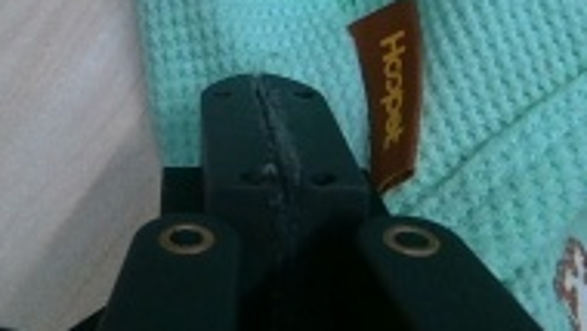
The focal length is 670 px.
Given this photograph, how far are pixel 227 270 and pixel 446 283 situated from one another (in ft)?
0.068

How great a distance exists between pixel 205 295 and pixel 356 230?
0.020 meters

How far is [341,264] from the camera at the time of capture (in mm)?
79

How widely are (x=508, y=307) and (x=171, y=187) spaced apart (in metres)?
0.042

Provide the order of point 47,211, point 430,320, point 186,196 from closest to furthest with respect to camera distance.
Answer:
point 430,320 → point 186,196 → point 47,211

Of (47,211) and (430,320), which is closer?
(430,320)

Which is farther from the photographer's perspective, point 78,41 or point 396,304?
point 78,41

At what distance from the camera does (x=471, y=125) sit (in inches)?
3.85

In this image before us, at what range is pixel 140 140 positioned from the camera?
0.113 meters

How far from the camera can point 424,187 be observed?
0.097 metres

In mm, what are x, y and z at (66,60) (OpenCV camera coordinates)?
(-41, -19, 116)

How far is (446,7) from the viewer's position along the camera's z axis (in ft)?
0.332

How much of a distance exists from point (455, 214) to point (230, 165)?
1.33 inches

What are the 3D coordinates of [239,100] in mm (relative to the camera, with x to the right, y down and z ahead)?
(-8, -9, 92)

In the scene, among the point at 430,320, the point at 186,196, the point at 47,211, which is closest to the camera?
the point at 430,320

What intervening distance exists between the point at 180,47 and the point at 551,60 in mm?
53

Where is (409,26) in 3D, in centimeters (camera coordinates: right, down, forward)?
(1.7, -2.1, 10.2)

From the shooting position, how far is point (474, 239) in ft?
0.313

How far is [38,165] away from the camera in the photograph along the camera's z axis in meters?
0.110

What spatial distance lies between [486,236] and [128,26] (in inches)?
2.75

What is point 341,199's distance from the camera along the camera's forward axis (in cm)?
7.8

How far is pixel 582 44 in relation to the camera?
10.1 centimetres
